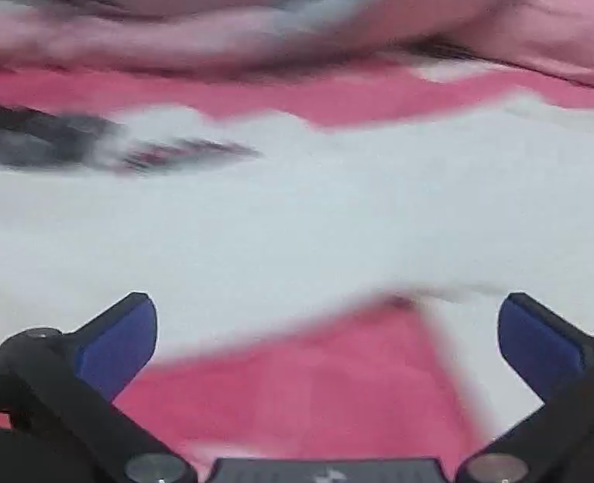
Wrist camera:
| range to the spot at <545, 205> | 38.7 cm |
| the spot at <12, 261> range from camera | 29.0 cm |
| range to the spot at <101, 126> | 45.8 cm |
